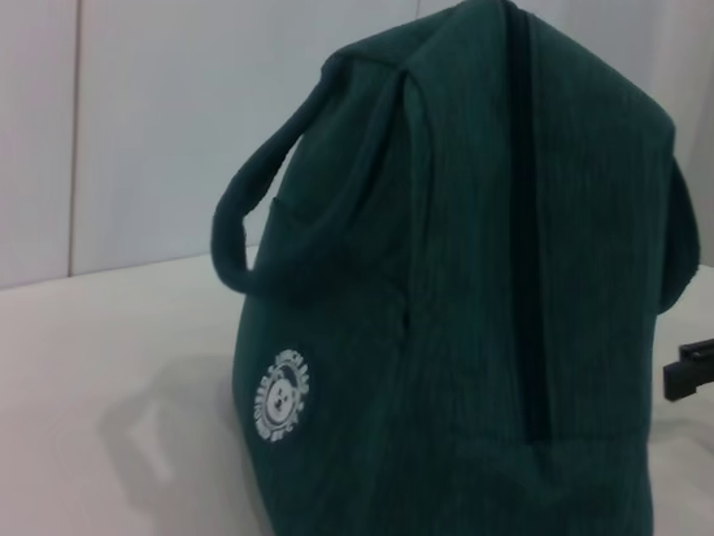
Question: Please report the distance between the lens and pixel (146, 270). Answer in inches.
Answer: 23 inches, roughly.

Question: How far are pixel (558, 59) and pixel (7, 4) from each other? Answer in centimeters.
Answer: They're about 33 centimeters apart.

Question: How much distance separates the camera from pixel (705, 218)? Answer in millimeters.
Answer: About 1569 millimeters.

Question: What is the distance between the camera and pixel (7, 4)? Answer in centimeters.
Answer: I'd estimate 46 centimeters.

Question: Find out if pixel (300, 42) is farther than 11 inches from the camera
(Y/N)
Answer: Y

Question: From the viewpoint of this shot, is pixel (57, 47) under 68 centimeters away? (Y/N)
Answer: Y

